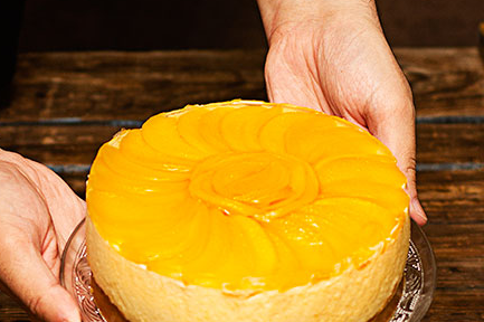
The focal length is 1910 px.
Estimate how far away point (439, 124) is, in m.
1.639
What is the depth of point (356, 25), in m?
1.412
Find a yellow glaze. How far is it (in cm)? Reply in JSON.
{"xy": [245, 197], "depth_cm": 120.1}
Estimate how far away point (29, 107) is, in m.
1.646
